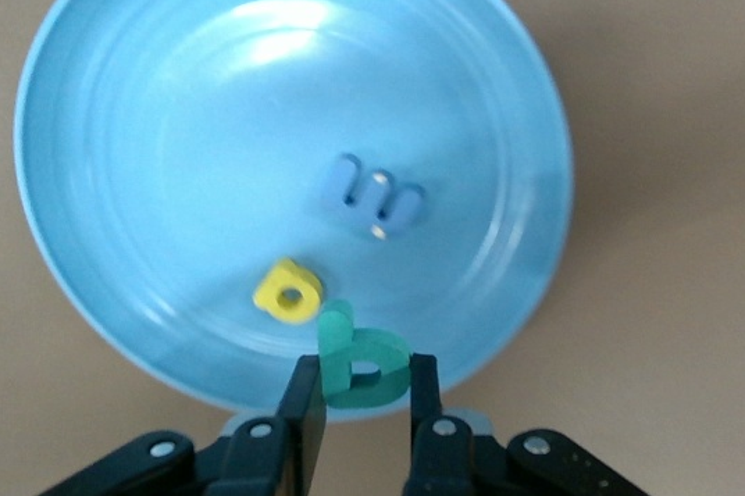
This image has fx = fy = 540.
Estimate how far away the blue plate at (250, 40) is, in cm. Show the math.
Actual span ≈ 19.1 cm
Edge pixels: (19, 180), (563, 117)
Span in the image = √((563 - 19)² + (180 - 117)²) = 548 px
Distance from the camera = focal length × actual span / span in the image = 540 × 19.1 / 548 = 18.8 cm
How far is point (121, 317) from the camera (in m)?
0.216
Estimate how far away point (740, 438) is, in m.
0.261
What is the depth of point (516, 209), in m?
0.206
